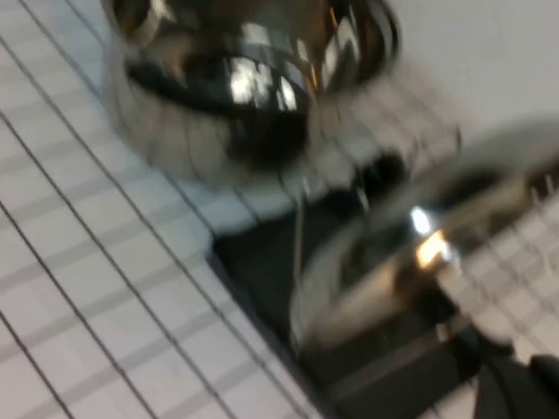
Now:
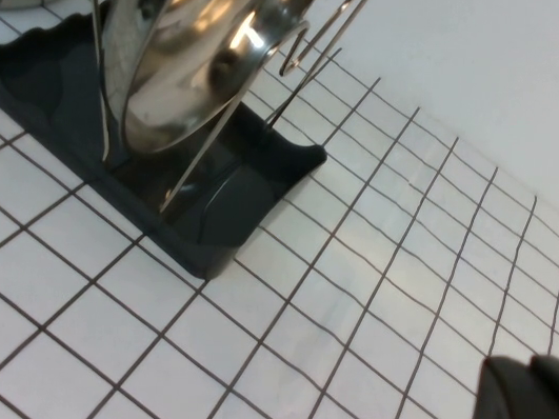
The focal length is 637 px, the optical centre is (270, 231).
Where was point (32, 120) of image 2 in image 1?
[244, 306]
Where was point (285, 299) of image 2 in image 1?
out of view
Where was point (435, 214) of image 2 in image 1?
out of view
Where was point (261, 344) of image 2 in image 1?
out of view
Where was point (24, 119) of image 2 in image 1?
[238, 303]
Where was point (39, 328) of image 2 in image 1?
out of view
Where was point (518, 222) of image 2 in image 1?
out of view
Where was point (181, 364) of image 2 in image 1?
out of view
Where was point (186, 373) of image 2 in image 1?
out of view
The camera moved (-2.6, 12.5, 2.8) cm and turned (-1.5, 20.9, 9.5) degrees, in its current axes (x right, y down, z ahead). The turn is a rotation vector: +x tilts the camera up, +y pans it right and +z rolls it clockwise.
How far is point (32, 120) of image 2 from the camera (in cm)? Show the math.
Match in image 1: (244, 306)
Lens distortion: small
Corrected for the turn = (244, 306) rotated by (1.5, -20.9, -9.5) degrees = (11, 319)
Shift in y = 319 − 120 = 199 px
Pixels from centre = 319 − 231 = 88 px
Depth = (focal length × move down − pixels from centre × move ahead) ÷ shift = (637 × 12.5 − 88 × 2.8) ÷ 199 = (7962.5 − 246.4) ÷ 199 = 7716.1 ÷ 199 = 38.8 cm
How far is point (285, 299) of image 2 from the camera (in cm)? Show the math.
Match in image 1: out of view, so can't triangulate
Estimated depth ≈ 41.8 cm
